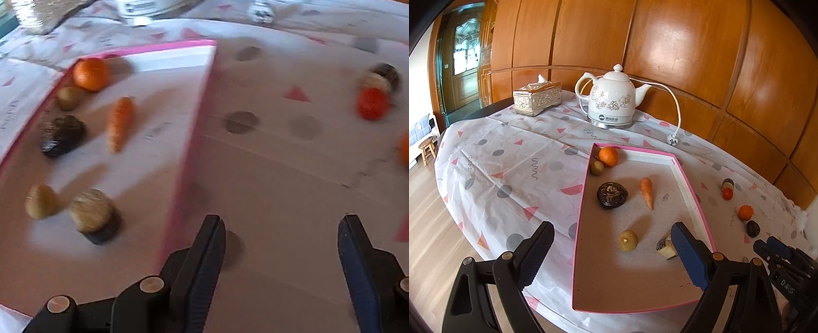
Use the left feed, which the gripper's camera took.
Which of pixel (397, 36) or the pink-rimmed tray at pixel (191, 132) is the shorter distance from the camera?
pink-rimmed tray at pixel (191, 132)
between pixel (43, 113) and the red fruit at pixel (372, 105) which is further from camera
pixel (43, 113)
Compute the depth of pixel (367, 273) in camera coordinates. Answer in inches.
2.9
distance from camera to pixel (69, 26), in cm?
55.9
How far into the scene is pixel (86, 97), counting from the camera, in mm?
356
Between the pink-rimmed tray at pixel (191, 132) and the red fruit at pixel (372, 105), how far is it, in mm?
155
